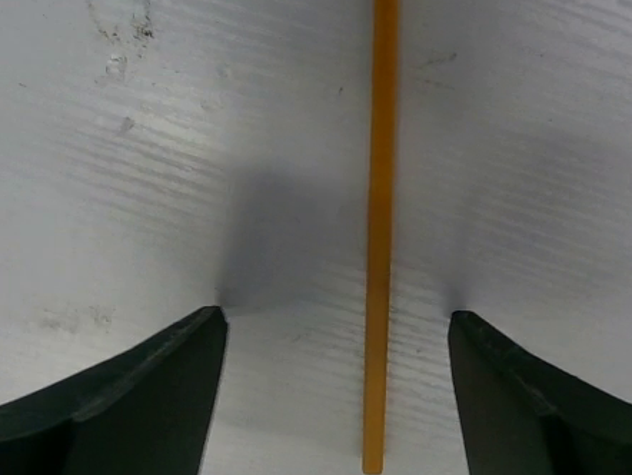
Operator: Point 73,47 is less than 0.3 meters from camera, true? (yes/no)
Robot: yes
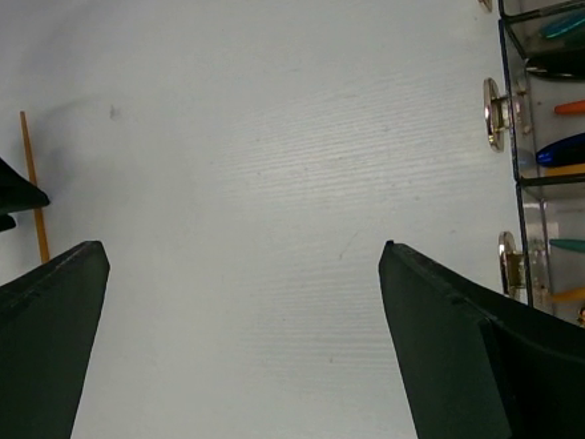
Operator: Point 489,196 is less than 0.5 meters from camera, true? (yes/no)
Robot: yes
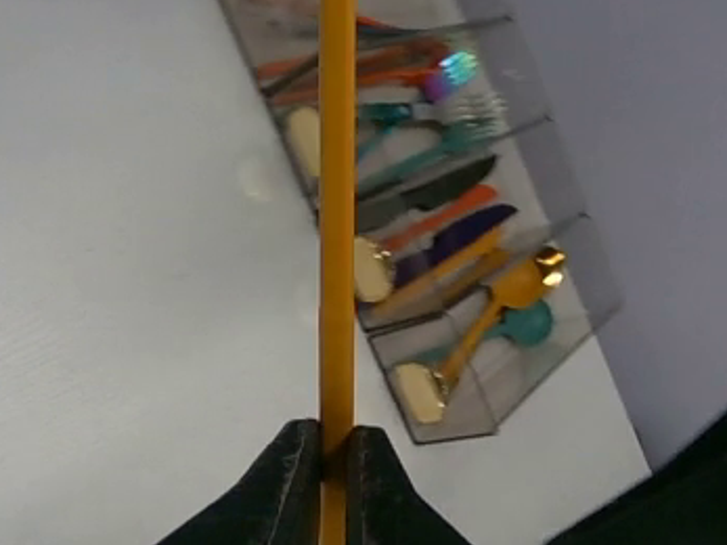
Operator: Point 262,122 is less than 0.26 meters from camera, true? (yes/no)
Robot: no
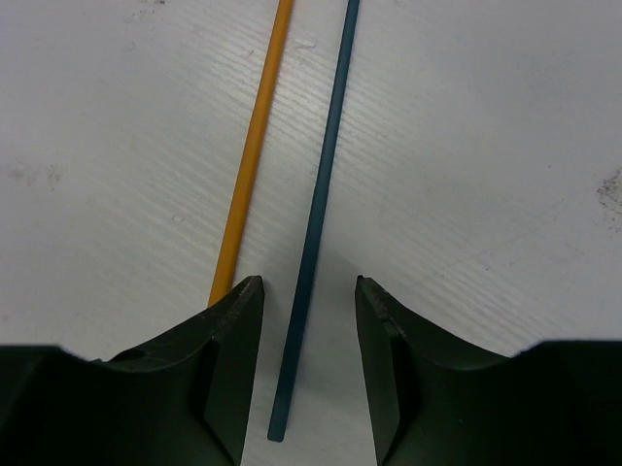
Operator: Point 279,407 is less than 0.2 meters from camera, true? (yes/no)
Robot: yes
